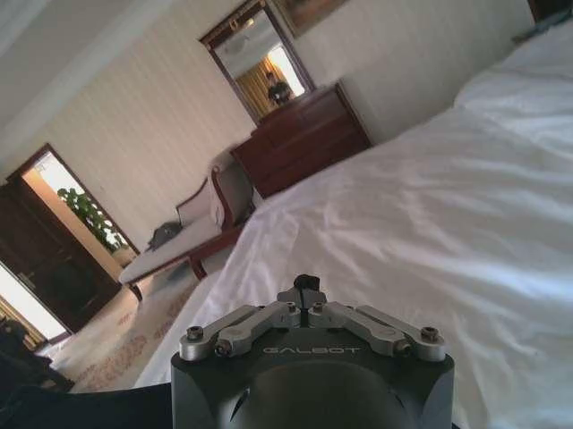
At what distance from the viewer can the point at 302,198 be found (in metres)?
1.506

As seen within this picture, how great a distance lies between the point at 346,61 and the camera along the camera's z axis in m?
3.232

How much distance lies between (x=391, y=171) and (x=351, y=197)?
0.176m

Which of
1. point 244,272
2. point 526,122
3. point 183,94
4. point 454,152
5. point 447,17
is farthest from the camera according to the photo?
point 183,94

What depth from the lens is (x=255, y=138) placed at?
3.219 metres

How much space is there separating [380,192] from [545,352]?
70.9 centimetres

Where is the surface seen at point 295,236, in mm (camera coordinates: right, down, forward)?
(44, 64, 1186)

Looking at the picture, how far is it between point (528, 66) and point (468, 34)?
2.250m

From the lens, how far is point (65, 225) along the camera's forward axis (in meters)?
4.829

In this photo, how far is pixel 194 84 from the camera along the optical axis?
356.5 cm

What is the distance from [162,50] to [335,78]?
1.744m

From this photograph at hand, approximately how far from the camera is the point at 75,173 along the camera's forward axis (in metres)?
4.279

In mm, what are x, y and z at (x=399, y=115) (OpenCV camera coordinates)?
(1121, -979, 3345)

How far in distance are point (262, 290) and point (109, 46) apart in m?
3.589

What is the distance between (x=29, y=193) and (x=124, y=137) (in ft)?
5.793

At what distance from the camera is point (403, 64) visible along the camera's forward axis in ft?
10.366

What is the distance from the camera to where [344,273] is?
84.1 centimetres

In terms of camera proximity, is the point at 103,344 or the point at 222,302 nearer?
the point at 222,302

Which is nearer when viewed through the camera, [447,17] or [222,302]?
[222,302]

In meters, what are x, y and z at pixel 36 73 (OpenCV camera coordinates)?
(-2.656, -1.555, 3.733)

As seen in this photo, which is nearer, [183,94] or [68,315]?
[183,94]

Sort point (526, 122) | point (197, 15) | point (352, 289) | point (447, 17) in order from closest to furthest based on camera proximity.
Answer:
point (352, 289) → point (526, 122) → point (447, 17) → point (197, 15)

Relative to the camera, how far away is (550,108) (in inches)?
32.21
